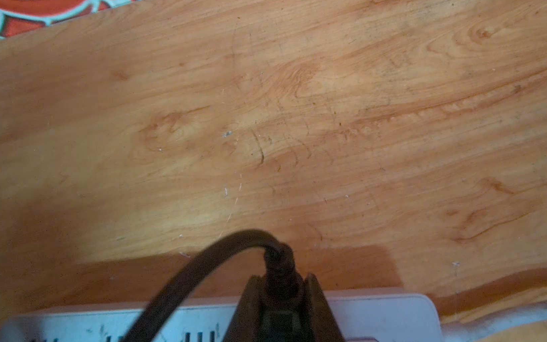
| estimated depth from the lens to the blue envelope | not visible |
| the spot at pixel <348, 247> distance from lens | 146 mm |
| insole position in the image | no insole in view |
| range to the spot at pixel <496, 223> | 138 mm |
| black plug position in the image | <279, 273> |
